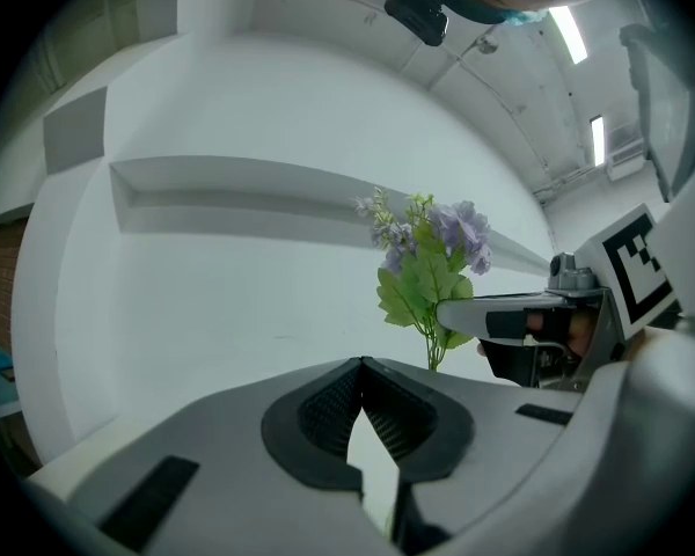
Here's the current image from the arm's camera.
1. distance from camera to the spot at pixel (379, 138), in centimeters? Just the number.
37.8
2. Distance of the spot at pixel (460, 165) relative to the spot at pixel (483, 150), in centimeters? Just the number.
8.6
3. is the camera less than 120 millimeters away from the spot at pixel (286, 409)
Yes.
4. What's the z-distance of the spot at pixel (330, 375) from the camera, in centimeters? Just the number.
8.3
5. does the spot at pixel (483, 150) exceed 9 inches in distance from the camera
Yes.
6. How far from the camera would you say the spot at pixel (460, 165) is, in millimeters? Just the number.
417
